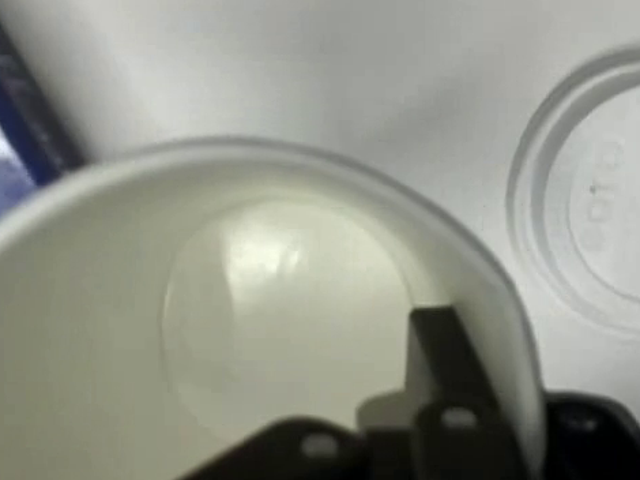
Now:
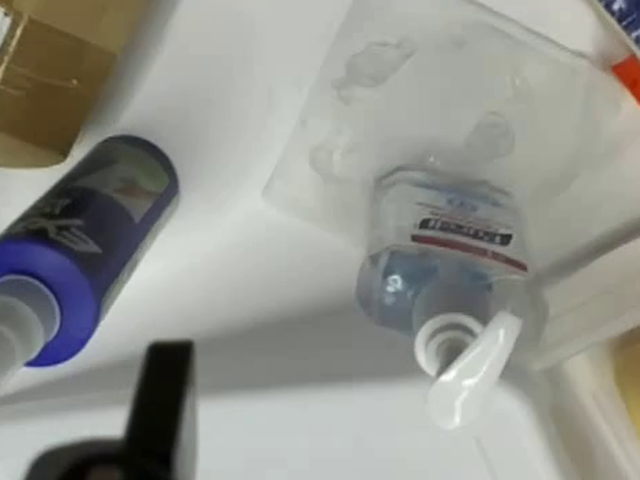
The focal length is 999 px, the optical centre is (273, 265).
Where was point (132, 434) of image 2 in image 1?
on the gripper
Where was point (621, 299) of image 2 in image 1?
out of view
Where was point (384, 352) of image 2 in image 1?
out of view
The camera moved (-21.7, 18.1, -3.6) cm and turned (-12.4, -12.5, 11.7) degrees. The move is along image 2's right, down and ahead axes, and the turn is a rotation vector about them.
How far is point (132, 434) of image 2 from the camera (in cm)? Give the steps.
Match in image 1: it moves with the camera, so can't triangulate
Estimated depth ≈ 12.9 cm
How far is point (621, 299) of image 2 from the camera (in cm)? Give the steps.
Match in image 1: out of view, so can't triangulate
Estimated depth ≈ 46.0 cm
